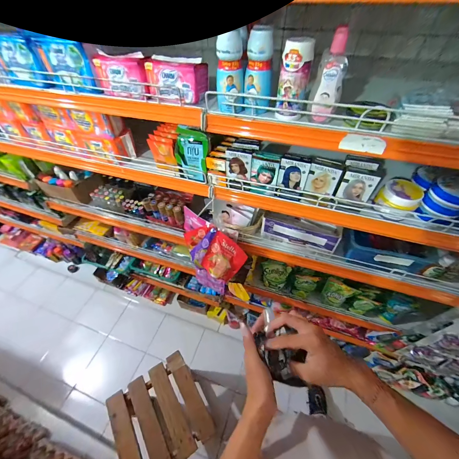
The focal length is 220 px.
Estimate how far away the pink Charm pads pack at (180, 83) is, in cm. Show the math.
Edge pixels: (147, 80), (208, 80)
Actual size ≈ 13.2 cm
Size in the image = 208 − 147 = 61 px
Depth = focal length × actual size ÷ size in the image = 220 × 13.2 ÷ 61 = 47.6 cm
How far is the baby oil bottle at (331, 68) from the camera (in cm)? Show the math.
Edge pixels: (342, 25), (318, 123)
Actual size ≈ 17.0 cm
Size in the image = √((342 − 318)² + (123 − 25)²) = 101 px
Depth = focal length × actual size ÷ size in the image = 220 × 17.0 ÷ 101 = 37.0 cm
